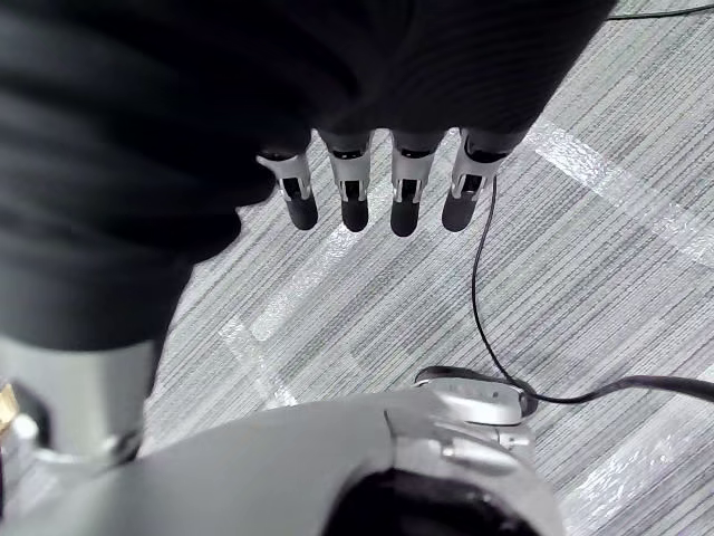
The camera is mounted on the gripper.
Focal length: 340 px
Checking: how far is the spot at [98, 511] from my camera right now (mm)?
75 mm, roughly.
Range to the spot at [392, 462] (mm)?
Its depth is about 137 mm.
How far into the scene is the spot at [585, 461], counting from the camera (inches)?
Maybe 20.1 in.
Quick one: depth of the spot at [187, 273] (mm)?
It's roughly 65 mm from the lens.
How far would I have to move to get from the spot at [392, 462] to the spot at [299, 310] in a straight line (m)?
Estimated: 0.544 m.
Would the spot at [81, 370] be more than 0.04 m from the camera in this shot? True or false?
true
